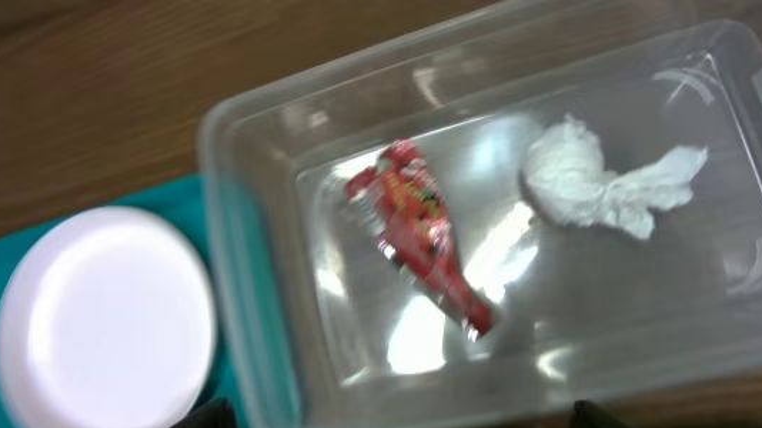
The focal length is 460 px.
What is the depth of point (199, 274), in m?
0.345
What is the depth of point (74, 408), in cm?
35.5
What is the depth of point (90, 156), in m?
0.395
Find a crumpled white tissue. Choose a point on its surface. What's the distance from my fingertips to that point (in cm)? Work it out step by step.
Where the fingertips would meet: pixel (398, 425), depth ≈ 9.5 cm
Crumpled white tissue: pixel (604, 181), depth ≈ 27.2 cm
Ahead = object depth − fingertip depth = 27.2 − 9.5 = 17.7 cm
Right of the fingertips ≈ 12.1 cm
Down from the fingertips ≈ -7.8 cm
Straight-line distance = √(ahead² + right² + down²) = √(17.7² + 12.1² + (-7.8)²) = 22.8 cm
